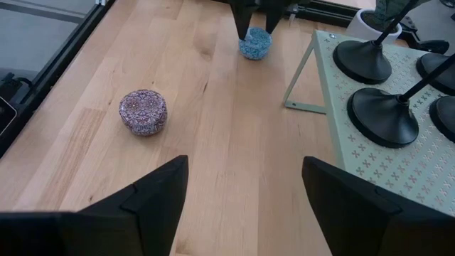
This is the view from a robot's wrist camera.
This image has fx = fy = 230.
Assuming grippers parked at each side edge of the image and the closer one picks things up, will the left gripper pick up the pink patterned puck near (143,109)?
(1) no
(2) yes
2
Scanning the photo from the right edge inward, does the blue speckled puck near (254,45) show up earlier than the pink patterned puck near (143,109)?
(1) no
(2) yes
2
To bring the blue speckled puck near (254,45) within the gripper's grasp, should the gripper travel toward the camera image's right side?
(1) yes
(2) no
1
